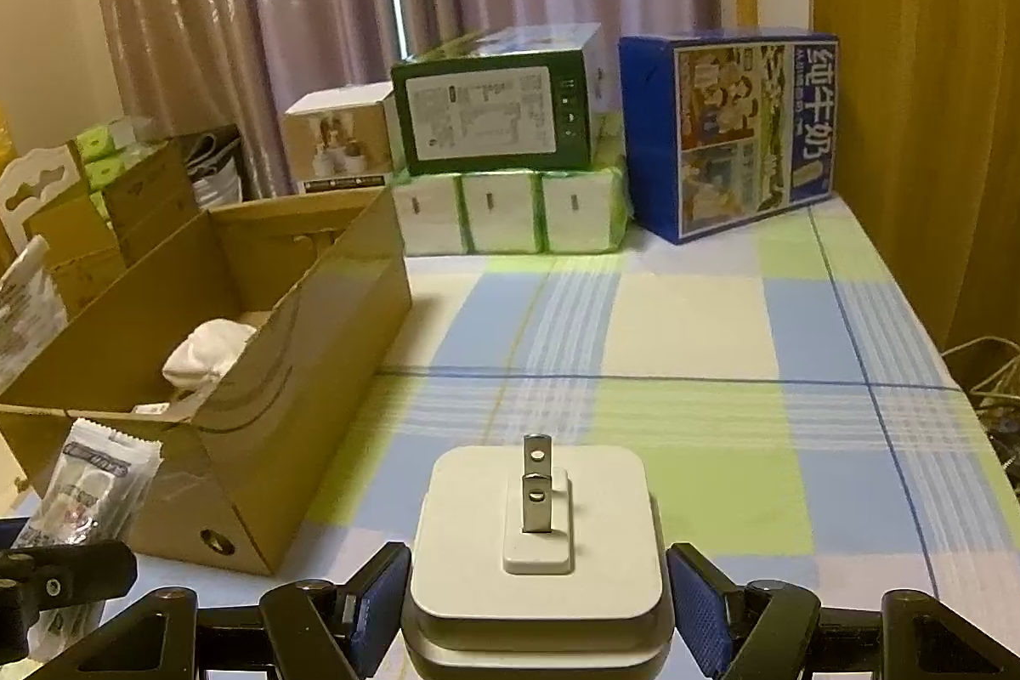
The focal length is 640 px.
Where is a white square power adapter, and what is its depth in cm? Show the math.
Position in the image: (537, 587)
Edge pixels: (413, 562), (665, 568)
Span in the image = sqrt((665 - 413)^2 + (568 - 562)^2) = 252 px
Physical span ≈ 5.0 cm
Depth = focal length * physical span / span in the image = 640 * 5.0 / 252 = 12.7 cm
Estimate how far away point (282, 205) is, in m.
0.565
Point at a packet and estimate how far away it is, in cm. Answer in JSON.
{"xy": [103, 473], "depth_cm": 18.0}
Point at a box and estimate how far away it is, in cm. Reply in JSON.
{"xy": [338, 253], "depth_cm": 45.8}
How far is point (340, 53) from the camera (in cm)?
153.6
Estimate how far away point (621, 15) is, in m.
1.411
